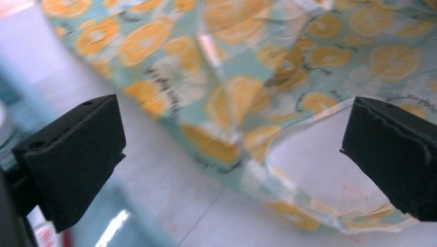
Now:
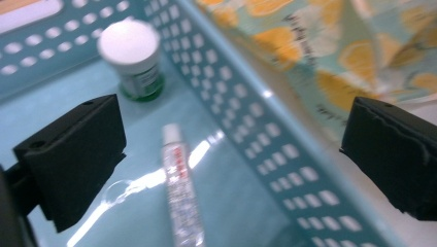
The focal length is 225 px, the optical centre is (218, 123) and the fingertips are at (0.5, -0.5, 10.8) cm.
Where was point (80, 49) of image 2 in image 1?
out of view
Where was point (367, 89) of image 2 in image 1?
[224, 138]
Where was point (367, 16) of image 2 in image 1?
[216, 64]
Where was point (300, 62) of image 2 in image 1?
[164, 115]
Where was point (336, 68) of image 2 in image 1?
[199, 117]
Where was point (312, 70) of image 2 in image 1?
[175, 124]
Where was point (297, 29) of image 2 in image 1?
[160, 80]
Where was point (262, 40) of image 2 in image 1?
[130, 94]
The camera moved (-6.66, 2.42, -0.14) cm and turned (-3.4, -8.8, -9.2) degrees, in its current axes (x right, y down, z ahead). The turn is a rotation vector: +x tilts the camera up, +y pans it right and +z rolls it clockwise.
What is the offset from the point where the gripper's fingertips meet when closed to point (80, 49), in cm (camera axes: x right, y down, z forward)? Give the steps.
In image 1: out of view, so can't triangulate
Depth ≈ 19.9 cm
Right of the camera = (x − centre x) × depth / focal length = (80 − 218) × 19.9 / 225 = -12.2 cm
Down from the camera = (y − centre y) × depth / focal length = (49 − 123) × 19.9 / 225 = -6.5 cm
From the fingertips = (right, down, depth) − fingertips = (-12.2, -6.5, 19.9) − (0.5, -0.5, 10.8) = (-12.7, -6.0, 9.1) cm
Is that point where the fingertips would close? no
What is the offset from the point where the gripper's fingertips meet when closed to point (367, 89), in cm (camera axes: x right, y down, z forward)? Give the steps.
In image 1: (224, 138)
Lens distortion: small
With the camera's turn undone = (224, 138) rotated by (3.4, 8.8, 9.2) degrees = (257, 128)
Shift in x = 257 − 367 = -110 px
Pixels from centre = 257 − 218 = 39 px
Depth = (focal length × move right − pixels from centre × move ahead) / shift = (225 × (-6.66) − 39 × (-0.14)) / (-110) = (-1498.5 − (-5.46)) / (-110) = -1493.04 / (-110) = 13.6 cm
Right of the camera ≈ 9.2 cm
Down from the camera ≈ -2.1 cm
From the fingertips = (right, down, depth) − fingertips = (9.2, -2.1, 13.6) − (0.5, -0.5, 10.8) = (8.7, -1.6, 2.8) cm
Is that point where the fingertips would close? no
